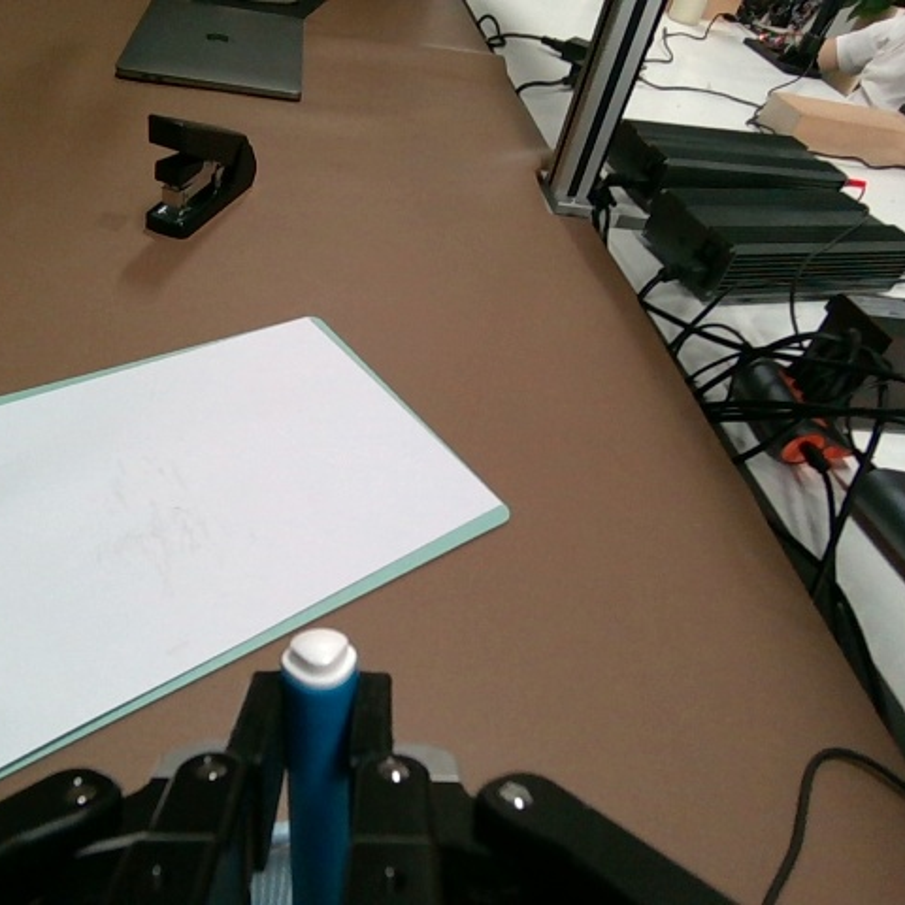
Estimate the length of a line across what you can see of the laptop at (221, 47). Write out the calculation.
Real size ~ 21.1 cm
Opposite edges: (131, 36), (301, 57)
Size in pixels = sqrt((301 - 131)**2 + (57 - 36)**2) = 171 px
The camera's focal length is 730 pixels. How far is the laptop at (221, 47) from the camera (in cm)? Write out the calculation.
Distance = focal length * real size / size in pixels = 730 * 21.1 / 171 = 90.1 cm
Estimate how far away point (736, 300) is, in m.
0.68
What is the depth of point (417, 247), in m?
0.65
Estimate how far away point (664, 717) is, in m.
0.35
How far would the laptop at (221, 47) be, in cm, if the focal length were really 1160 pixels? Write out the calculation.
Distance = focal length * real size / size in pixels = 1160 * 21.1 / 171 = 143.1 cm
